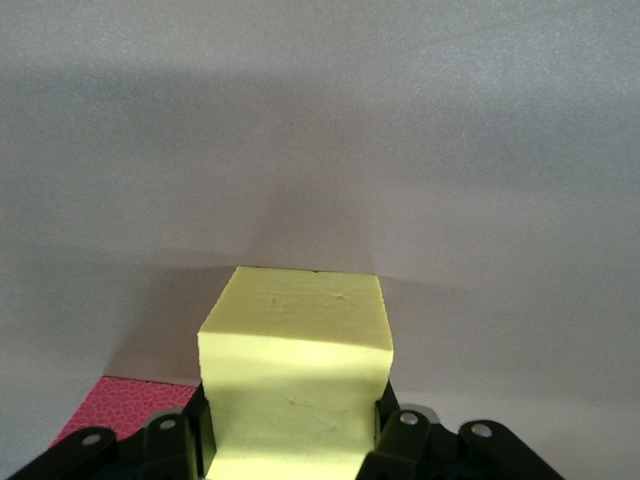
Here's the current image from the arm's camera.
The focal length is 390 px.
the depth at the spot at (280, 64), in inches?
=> about 5.6 in
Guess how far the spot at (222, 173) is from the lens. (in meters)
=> about 0.156 m
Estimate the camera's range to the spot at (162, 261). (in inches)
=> about 6.7 in
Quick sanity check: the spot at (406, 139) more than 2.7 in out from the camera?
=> yep
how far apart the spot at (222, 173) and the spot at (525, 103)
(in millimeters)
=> about 120 mm
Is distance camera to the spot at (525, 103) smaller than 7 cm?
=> nope
